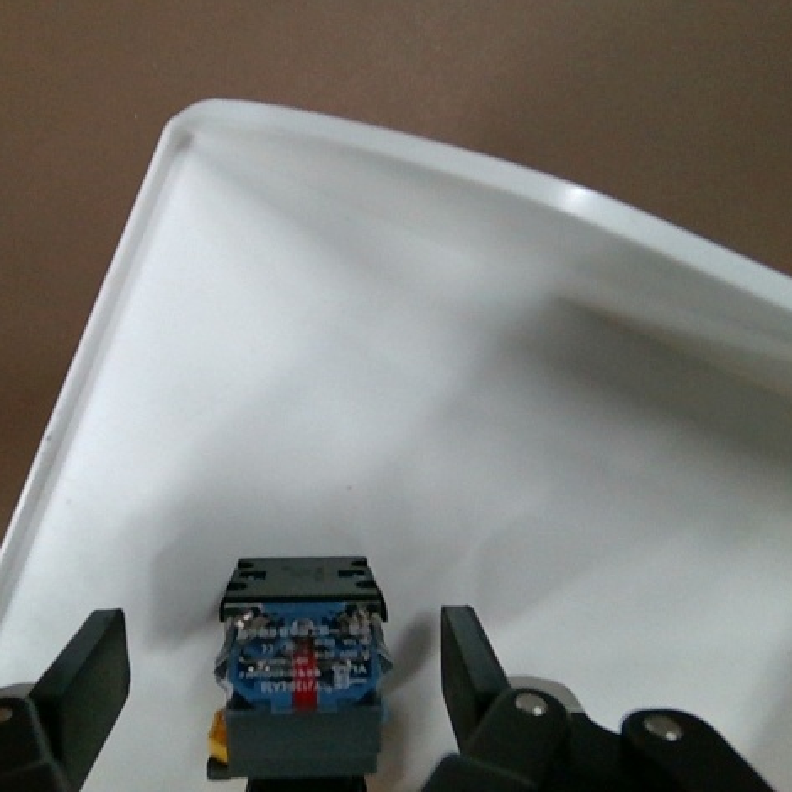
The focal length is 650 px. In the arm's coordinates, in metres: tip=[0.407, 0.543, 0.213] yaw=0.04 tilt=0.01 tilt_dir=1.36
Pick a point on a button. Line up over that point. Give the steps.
Button: pixel (297, 664)
Going straight down, the gripper lands at: (283, 627)
Offset right in the image: about 0.005 m
Offset up in the image: about 0.012 m (measured in the arm's xy plane; from this camera angle, the point appears below the landing spot)
Image right, in the arm's axes = (cos(yaw), sin(yaw)) = (cos(0.04), sin(0.04)) = (0.999, 0.040)
Image up, in the arm's axes = (-sin(yaw), cos(yaw)) = (-0.040, 0.999)
Move = offset right * image right + offset up * image up = 0.005 * (0.999, 0.040) + 0.012 * (-0.040, 0.999) = (0.005, 0.012) m
Goal = tip + move = (0.407, 0.543) + (0.005, 0.012) = (0.412, 0.555) m
Length of the move = sqrt(0.005^2 + 0.012^2) = 0.013 m
Lined up to begin with (within 0.02 m)? 0.013 < 0.02, so yes
